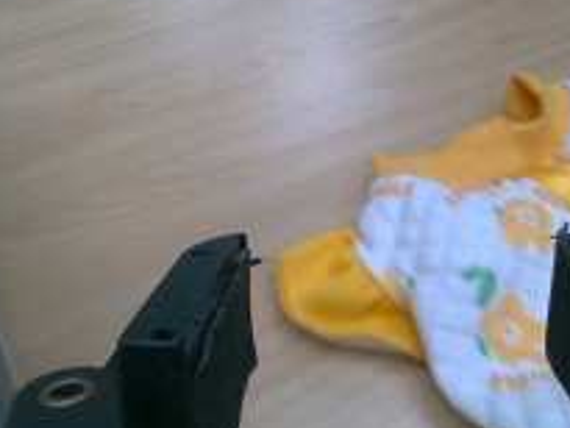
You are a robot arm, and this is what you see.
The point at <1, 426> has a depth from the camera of 10.6 cm.
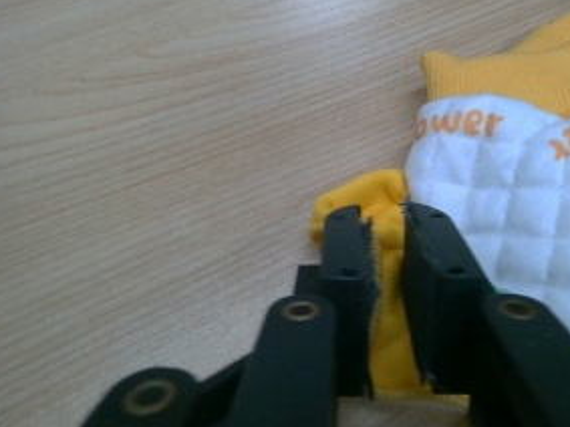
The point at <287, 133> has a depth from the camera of 13.3 cm.
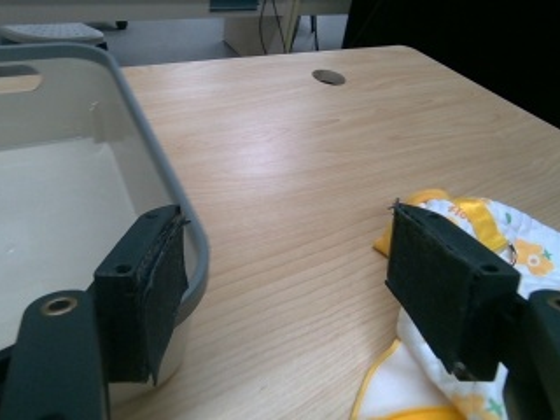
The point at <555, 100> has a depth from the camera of 101.7 cm.
